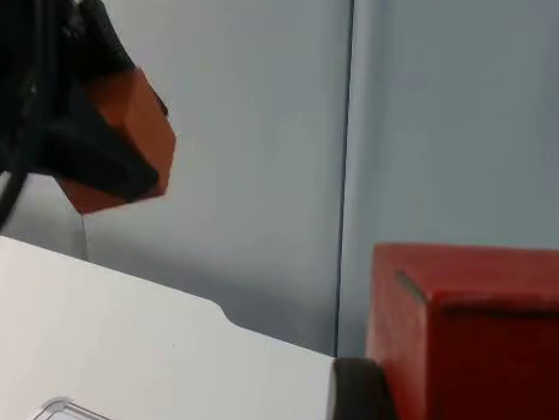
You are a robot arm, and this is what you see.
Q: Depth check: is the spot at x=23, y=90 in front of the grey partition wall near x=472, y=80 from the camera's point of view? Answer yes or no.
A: Yes
